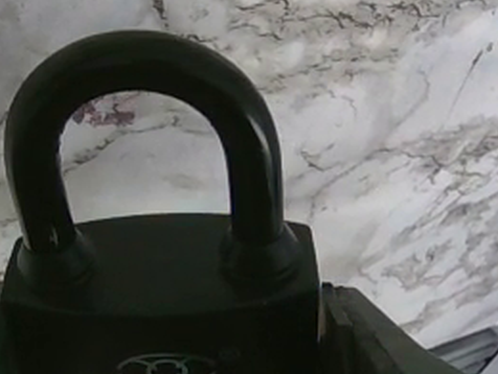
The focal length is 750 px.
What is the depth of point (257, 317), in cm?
12.0
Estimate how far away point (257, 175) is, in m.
0.115
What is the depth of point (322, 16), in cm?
23.9
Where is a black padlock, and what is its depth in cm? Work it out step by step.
Location: (163, 330)
Endpoints: (9, 261), (312, 255)
Size in pixels = sqrt((312 - 9)^2 + (261 - 255)^2) = 303 px
Physical size ≈ 5.2 cm
Depth = focal length * physical size / size in pixels = 750 * 5.2 / 303 = 12.9 cm
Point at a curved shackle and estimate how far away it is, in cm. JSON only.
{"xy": [131, 60], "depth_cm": 10.1}
